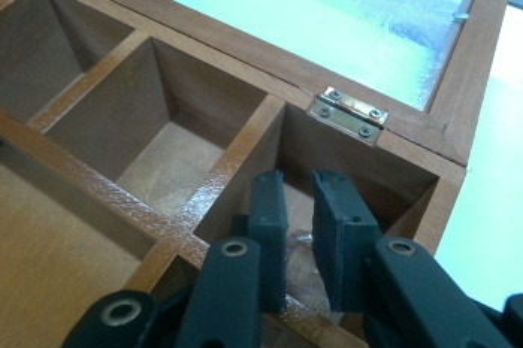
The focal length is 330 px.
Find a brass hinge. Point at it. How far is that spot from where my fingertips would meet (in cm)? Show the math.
Where the fingertips would meet: pixel (294, 197), depth ≈ 11.2 cm
Brass hinge: pixel (347, 112), depth ≈ 11.4 cm
Forward = object depth - fingertip depth = 11.4 - 11.2 = 0.2 cm
Right of the fingertips ≈ 1.9 cm
Down from the fingertips ≈ -3.0 cm
Straight-line distance = √(forward² + right² + down²) = √(0.2² + 1.9² + (-3.0)²) = 3.6 cm
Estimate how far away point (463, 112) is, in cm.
12.0
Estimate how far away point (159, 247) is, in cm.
9.2
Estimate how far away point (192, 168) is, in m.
0.158
